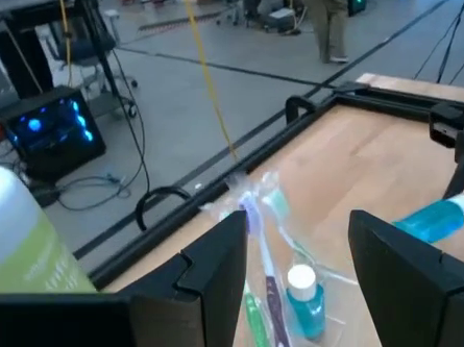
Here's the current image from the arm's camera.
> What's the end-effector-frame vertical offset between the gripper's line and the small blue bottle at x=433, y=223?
down: 11.0 cm
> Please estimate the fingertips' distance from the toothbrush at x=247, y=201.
39.6 cm
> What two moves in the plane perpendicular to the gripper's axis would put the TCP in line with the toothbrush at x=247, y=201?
left: 3.8 cm / down: 17.0 cm
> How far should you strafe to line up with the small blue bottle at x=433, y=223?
right: 15.1 cm
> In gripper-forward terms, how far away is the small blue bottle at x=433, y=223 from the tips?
18.9 cm
